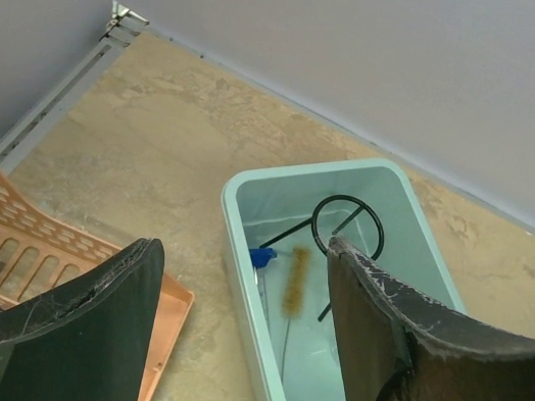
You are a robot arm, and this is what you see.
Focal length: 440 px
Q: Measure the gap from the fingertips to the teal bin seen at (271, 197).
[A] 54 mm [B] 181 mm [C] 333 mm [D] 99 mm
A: [C] 333 mm
